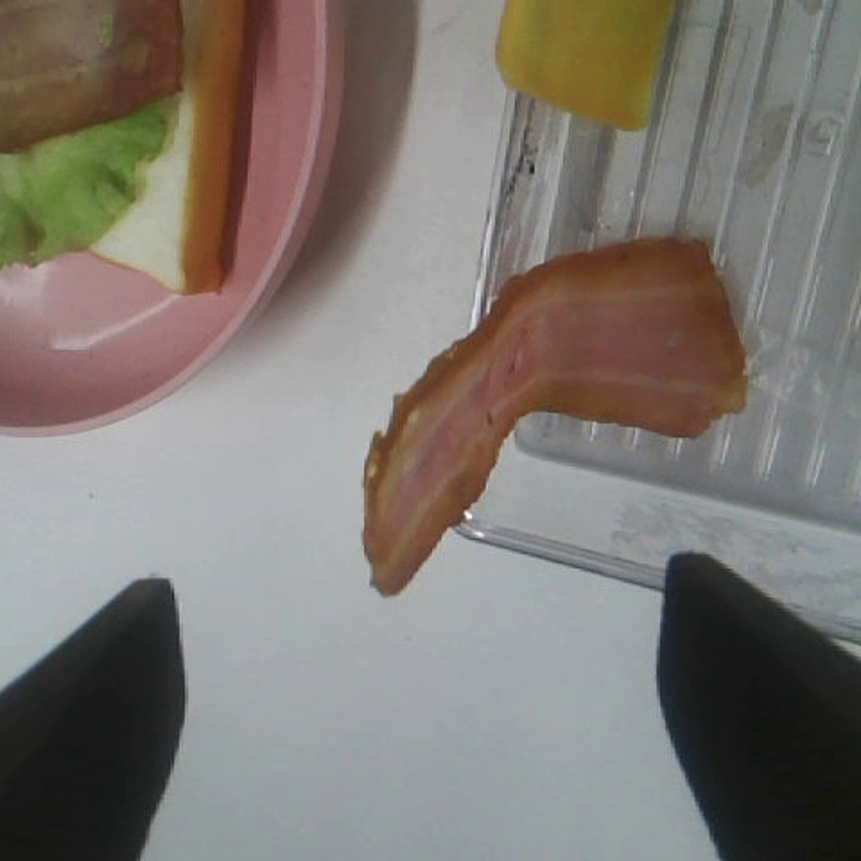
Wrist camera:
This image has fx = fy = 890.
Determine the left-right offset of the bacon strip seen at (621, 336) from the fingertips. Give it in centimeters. Right by 5.7 centimeters
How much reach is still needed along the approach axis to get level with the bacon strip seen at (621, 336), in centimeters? Approximately 11.3 centimeters
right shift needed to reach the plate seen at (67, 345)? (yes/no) No
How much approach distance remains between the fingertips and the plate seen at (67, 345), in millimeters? Approximately 170 millimeters
